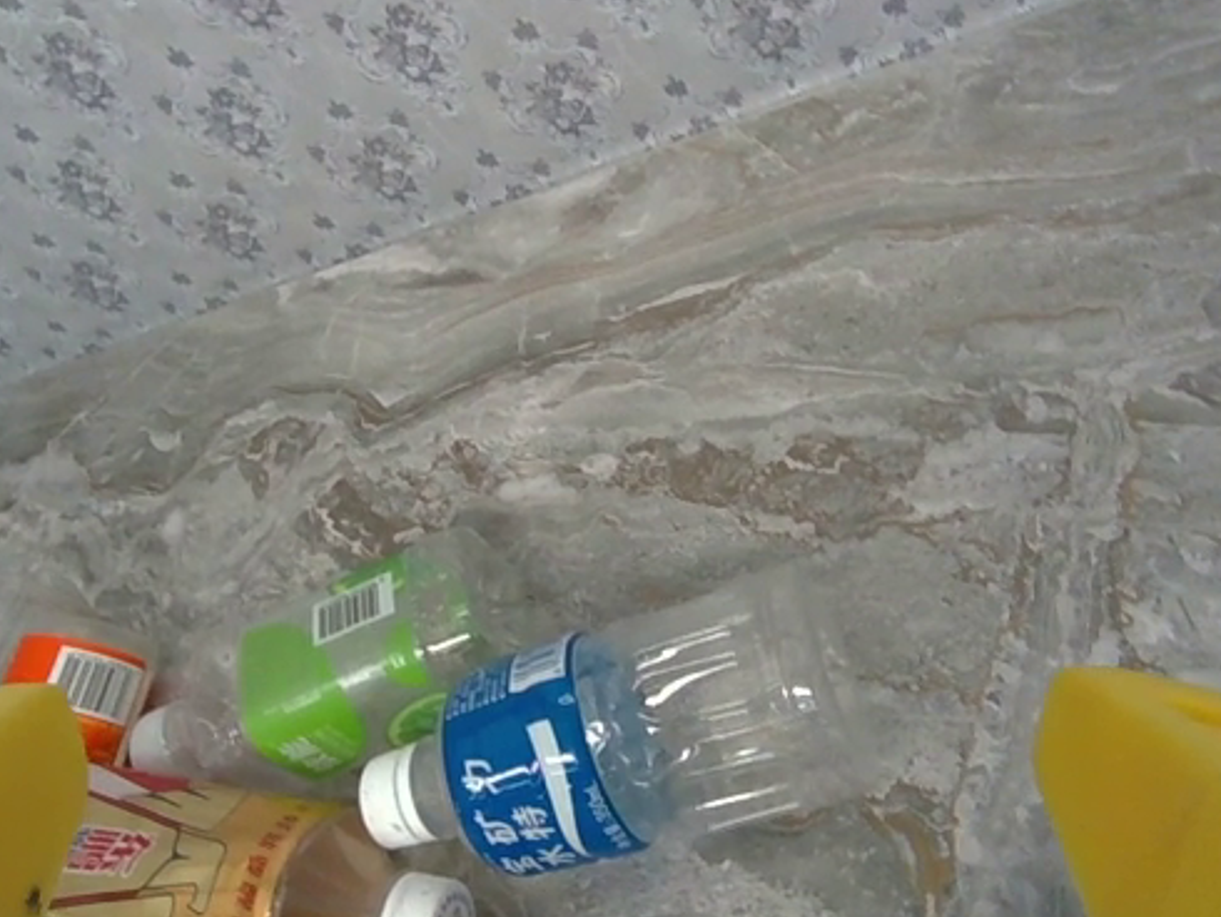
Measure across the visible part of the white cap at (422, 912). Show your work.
Real size: about 2.8 cm
Edges: (382, 912), (474, 912)
Size in the image = 474 - 382 = 92 px
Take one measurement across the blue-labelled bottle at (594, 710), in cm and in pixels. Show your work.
Real size: about 6.3 cm
Edges: (573, 633), (632, 849)
Size in the image = sqrt((632 - 573)^2 + (849 - 633)^2) = 224 px
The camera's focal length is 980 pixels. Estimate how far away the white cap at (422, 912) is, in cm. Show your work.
Distance = focal length * real size / size in the image = 980 * 2.8 / 92 = 29.8 cm
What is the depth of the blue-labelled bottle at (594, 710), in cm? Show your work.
Distance = focal length * real size / size in the image = 980 * 6.3 / 224 = 27.6 cm
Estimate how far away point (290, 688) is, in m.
0.338
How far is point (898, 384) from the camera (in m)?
0.367
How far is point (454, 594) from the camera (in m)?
0.334
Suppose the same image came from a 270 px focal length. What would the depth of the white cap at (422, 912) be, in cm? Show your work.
Distance = focal length * real size / size in the image = 270 * 2.8 / 92 = 8.2 cm
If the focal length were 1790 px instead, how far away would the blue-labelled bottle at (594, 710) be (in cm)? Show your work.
Distance = focal length * real size / size in the image = 1790 * 6.3 / 224 = 50.3 cm
